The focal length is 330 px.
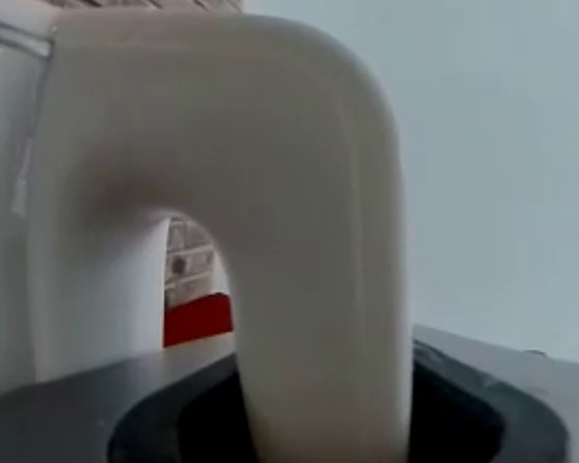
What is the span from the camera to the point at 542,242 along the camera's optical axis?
505 mm

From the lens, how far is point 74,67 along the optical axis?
0.066 metres

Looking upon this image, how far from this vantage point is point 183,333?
523 millimetres

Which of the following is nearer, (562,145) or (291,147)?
(291,147)

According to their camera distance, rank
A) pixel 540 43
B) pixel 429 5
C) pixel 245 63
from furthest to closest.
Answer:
1. pixel 429 5
2. pixel 540 43
3. pixel 245 63

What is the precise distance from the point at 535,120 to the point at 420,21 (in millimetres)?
295

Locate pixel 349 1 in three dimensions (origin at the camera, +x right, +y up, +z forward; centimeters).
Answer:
(11.9, 47.6, 58.0)

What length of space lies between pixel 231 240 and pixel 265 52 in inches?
1.46

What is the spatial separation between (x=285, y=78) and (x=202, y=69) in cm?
1.7

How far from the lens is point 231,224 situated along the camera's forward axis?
0.066m

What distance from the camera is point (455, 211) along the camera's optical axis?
0.555 meters

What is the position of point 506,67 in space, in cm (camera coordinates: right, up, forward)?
(40.1, 29.1, 48.9)

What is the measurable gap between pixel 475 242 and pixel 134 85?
1.993 ft

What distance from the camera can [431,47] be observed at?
0.535 metres

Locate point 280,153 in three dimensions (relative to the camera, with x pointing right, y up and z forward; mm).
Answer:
(-2, 14, 60)

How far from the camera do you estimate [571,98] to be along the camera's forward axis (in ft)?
1.482

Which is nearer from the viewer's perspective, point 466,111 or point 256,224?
point 256,224

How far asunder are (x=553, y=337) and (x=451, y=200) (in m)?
0.329

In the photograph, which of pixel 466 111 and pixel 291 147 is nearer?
pixel 291 147

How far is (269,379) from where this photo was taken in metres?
0.069

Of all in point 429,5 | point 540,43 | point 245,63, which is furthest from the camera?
point 429,5

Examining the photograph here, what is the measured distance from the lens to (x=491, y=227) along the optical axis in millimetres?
535

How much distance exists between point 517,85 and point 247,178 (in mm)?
647
